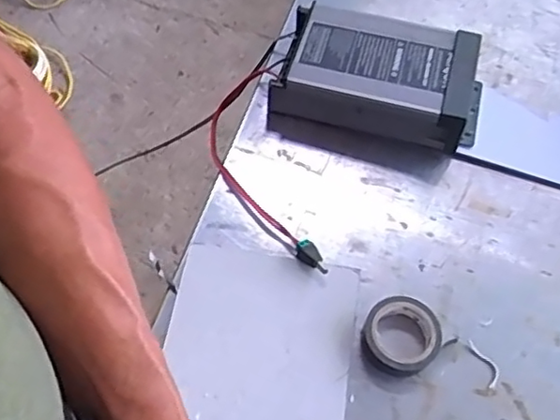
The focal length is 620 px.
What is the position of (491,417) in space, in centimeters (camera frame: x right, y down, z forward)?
(15.4, 15.1, 45.0)

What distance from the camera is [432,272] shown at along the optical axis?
509mm

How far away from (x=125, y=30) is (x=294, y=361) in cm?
143.1

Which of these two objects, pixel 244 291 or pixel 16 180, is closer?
pixel 16 180

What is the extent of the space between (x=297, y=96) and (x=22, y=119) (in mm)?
280

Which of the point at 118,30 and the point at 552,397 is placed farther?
the point at 118,30

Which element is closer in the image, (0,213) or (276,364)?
(0,213)

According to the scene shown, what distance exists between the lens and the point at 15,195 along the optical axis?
12.44 inches

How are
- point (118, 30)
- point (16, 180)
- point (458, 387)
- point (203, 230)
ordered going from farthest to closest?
point (118, 30)
point (203, 230)
point (458, 387)
point (16, 180)

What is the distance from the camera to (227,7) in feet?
5.69

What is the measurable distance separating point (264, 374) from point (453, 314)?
15.7cm

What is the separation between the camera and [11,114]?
0.32 m

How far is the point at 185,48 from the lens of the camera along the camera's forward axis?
1.66m

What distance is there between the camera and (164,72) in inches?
63.70

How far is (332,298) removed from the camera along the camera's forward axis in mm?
489

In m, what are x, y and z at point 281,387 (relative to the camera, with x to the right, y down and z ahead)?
(0.001, 0.130, 0.451)

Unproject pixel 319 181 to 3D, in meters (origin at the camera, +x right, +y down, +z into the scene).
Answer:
(0.035, -0.025, 0.547)

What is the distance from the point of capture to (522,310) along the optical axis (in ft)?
1.62

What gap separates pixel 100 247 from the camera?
1.081 ft

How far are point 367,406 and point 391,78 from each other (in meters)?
0.28

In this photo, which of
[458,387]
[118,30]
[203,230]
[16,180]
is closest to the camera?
[16,180]

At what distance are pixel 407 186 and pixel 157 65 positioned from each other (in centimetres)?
123.5

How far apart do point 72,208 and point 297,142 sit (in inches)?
11.06
